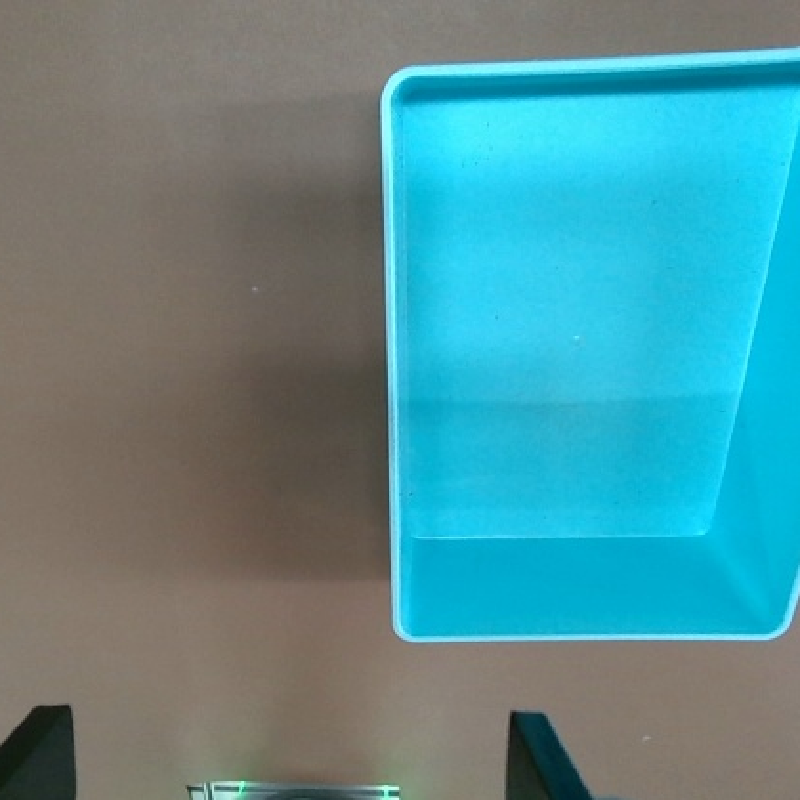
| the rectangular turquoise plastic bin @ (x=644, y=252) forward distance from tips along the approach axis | 0.294 metres |
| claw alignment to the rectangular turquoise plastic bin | right by 0.192 metres; up by 0.151 metres |
